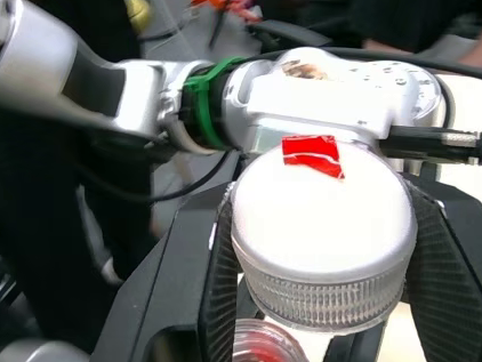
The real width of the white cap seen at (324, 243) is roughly 0.03 metres.
